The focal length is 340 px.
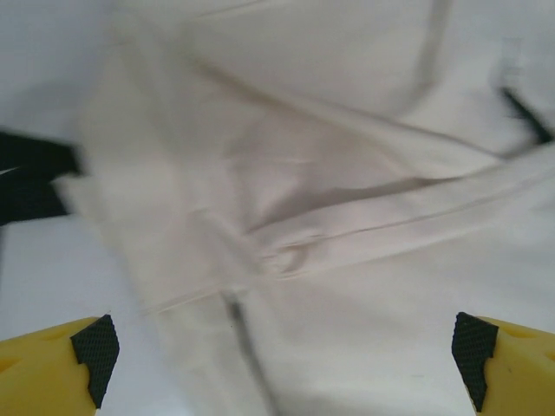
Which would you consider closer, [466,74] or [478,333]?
[478,333]

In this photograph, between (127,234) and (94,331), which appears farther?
(127,234)

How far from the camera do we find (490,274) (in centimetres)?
23.4

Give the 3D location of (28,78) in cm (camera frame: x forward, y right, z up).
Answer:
(23.0, -17.0, 8.8)

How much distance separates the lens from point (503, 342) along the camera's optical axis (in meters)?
0.074

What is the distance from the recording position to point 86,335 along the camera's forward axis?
82 millimetres

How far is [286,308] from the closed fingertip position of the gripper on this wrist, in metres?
0.130

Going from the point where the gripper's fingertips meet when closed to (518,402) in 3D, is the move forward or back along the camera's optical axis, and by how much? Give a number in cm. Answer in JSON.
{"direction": "back", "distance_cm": 2.3}

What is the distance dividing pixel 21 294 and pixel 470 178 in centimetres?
30.6

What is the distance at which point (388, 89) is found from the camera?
24.1cm

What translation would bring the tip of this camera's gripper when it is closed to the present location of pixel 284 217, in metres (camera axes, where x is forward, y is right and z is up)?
(0.122, 0.003, 0.028)

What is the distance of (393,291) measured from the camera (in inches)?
9.01

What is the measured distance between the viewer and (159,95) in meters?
0.212

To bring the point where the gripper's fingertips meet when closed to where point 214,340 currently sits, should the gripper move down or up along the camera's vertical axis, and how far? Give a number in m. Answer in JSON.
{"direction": "down", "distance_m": 0.051}

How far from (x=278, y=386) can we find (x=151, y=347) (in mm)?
90

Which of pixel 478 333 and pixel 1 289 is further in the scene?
pixel 1 289

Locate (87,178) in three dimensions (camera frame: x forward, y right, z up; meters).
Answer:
(0.212, -0.119, 0.018)

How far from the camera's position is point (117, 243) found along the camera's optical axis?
216mm

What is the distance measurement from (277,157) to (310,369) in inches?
5.48

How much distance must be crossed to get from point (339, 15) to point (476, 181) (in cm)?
15.3

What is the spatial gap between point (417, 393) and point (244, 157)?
0.194 meters

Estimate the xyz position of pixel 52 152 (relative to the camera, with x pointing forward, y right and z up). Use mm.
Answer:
(208, -139, 34)

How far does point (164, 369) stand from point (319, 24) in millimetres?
267

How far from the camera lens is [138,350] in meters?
0.230

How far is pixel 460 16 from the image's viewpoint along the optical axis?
0.241m
